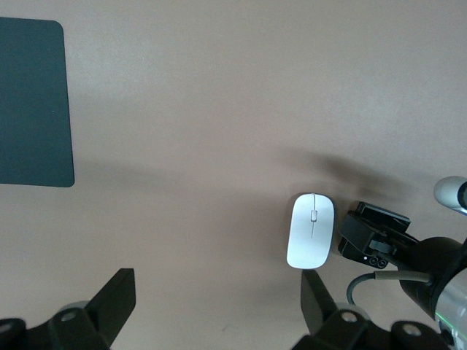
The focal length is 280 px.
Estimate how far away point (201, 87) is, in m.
0.36
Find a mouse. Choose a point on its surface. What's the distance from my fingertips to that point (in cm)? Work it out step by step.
Where the fingertips would meet: at (218, 285), depth: about 16.4 cm
Mouse: at (311, 224), depth: about 37.6 cm
Ahead = object depth - fingertip depth = 37.6 - 16.4 = 21.2 cm
Right of the fingertips: about 11.2 cm
Down from the fingertips: about -0.1 cm
Straight-line distance = sqrt(ahead^2 + right^2 + down^2) = sqrt(21.2^2 + 11.2^2 + (-0.1)^2) = 24.0 cm
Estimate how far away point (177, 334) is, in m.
0.44
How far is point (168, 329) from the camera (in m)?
0.44
